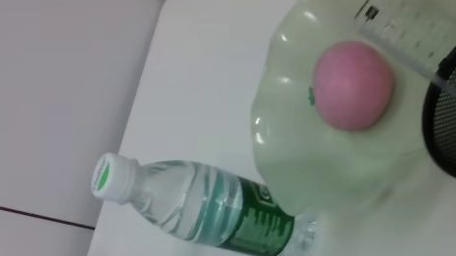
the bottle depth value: 42.3 cm
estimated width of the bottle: 5.8 cm
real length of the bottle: 17.7 cm
